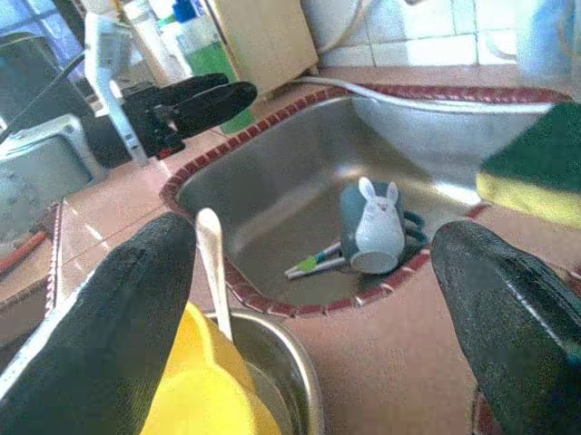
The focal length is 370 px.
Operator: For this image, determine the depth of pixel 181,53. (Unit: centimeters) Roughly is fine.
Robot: 57 cm
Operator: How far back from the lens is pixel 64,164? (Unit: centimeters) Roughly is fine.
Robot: 27 cm
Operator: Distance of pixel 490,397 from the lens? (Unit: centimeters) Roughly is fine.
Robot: 7 cm
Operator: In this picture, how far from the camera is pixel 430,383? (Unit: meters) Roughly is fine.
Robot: 0.17 m
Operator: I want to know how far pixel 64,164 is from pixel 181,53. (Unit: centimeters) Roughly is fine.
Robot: 36 cm
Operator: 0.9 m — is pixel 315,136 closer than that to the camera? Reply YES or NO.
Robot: YES
